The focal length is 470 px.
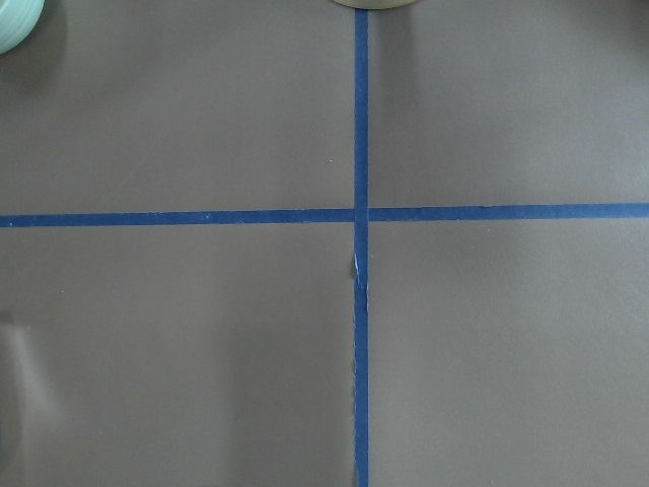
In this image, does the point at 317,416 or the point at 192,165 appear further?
the point at 192,165

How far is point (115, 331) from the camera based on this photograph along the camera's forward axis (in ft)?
1.201

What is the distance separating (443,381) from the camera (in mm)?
331

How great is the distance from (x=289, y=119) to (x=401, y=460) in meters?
0.263

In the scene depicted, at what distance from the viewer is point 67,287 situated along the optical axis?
0.374 metres

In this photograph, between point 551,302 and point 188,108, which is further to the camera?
point 188,108

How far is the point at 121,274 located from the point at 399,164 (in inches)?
9.11

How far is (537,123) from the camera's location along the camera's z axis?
33.6 cm

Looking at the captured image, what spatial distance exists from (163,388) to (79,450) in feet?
0.277

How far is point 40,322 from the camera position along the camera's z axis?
1.229ft

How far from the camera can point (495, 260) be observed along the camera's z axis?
13.12 inches

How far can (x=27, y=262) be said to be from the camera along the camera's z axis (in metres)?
0.380

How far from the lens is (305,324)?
0.347 meters

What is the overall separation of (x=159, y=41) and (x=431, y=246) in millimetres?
271

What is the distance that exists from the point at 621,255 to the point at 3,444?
487 millimetres

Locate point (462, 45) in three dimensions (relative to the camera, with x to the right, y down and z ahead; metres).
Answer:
(0.102, -0.146, 0.347)

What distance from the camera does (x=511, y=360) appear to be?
0.327 meters

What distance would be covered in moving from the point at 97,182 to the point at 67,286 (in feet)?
0.285

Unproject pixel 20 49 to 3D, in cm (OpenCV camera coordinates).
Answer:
(-25.8, -16.3, 39.5)

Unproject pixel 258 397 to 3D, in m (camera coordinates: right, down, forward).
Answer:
(-0.050, 0.115, 0.348)

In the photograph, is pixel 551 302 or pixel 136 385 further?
pixel 136 385
